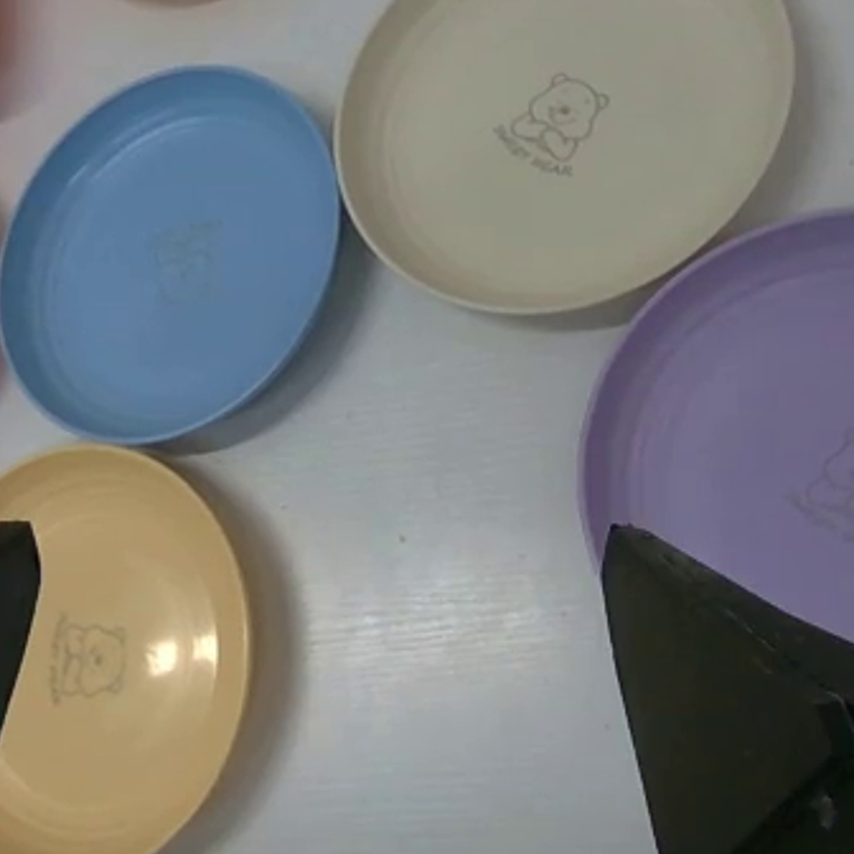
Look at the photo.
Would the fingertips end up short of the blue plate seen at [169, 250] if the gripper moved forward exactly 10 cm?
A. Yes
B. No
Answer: A
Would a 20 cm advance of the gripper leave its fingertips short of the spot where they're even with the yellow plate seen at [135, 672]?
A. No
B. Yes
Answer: A
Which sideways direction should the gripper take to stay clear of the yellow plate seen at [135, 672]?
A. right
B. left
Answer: A
